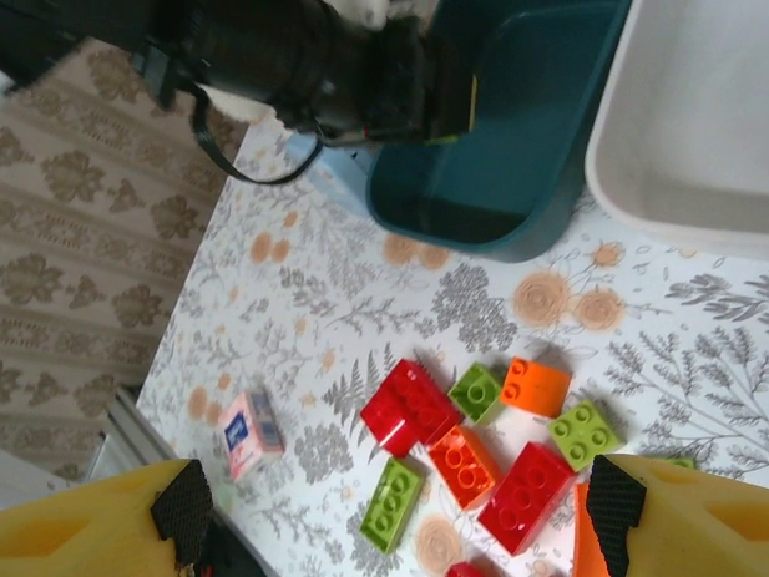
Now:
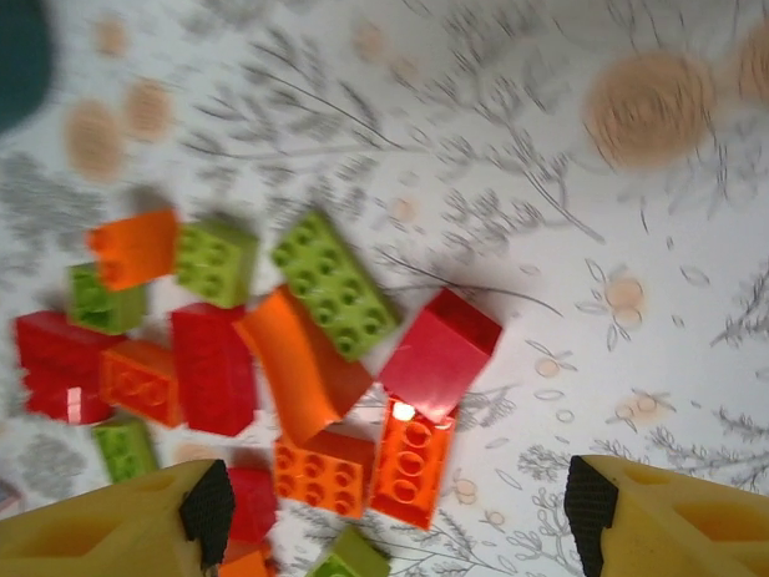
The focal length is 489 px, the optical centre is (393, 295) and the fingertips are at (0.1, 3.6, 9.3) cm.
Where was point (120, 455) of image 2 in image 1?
[391, 488]
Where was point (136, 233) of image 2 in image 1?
[543, 379]
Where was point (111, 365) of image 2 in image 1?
[450, 436]
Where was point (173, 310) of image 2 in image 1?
[530, 441]
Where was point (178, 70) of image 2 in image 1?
[645, 306]
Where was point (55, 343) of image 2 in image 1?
[417, 391]
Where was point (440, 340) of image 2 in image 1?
out of view
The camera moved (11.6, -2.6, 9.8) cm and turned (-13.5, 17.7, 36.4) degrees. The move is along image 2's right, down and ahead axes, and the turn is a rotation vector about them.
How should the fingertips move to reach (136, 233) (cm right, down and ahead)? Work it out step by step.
In image 1: (543, 379)
Lens distortion: small
Without the rotation = (543, 379) rotated by (13.5, -17.7, -36.4) degrees = (381, 213)
Disparity in x = 381 - 136 = 245 px
Pixels from centre = 381 - 393 = -12 px
Depth = (focal length * move right - pixels from centre * move ahead) / disparity = (489 * 11.6 - (-12) * 9.8) / 245 = (5672.4 - (-117.6)) / 245 = 5790 / 245 = 23.6 cm
Right of the camera ≈ -12.6 cm
Down from the camera ≈ -3.0 cm
Offset = (right, down, depth) - fingertips = (-12.6, -3.0, 23.6) - (0.1, 3.6, 9.3) = (-12.7, -6.6, 14.3) cm
Between the fingers? no
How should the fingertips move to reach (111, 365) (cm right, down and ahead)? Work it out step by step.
In image 1: (450, 436)
Lens distortion: small
Without the rotation = (450, 436) rotated by (13.5, -17.7, -36.4) degrees = (343, 310)
Disparity in x = 343 - 111 = 232 px
Pixels from centre = 343 - 393 = -50 px
Depth = (focal length * move right - pixels from centre * move ahead) / disparity = (489 * 11.6 - (-50) * 9.8) / 232 = (5672.4 - (-490)) / 232 = 6162.4 / 232 = 26.6 cm
Right of the camera ≈ -15.6 cm
Down from the camera ≈ 3.9 cm
Offset = (right, down, depth) - fingertips = (-15.6, 3.9, 26.6) - (0.1, 3.6, 9.3) = (-15.7, 0.3, 17.3) cm
Between the fingers? no
